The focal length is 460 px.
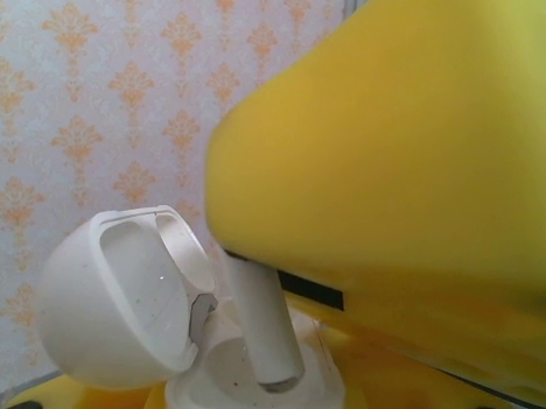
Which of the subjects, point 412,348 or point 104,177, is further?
point 104,177

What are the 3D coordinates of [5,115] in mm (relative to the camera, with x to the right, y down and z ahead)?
(-276, -91, 455)

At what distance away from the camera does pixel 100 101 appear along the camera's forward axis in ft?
1.716

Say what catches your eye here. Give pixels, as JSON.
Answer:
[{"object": "open case", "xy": [128, 300]}]

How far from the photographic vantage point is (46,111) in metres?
0.483

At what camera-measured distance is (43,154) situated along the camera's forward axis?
0.492m

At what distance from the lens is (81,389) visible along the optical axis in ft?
0.227

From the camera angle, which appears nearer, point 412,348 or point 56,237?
point 412,348

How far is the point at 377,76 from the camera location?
41mm

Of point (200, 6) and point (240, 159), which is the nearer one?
point (240, 159)

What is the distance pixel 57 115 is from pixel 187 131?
0.576ft

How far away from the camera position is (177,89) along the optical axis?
0.592 meters

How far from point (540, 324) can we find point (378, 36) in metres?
0.028

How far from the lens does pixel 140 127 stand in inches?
22.38

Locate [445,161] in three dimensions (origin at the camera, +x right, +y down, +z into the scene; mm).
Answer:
(13, -3, 36)

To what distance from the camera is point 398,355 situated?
0.079m

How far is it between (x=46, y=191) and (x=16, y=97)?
0.354ft

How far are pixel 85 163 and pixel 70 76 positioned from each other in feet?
0.332
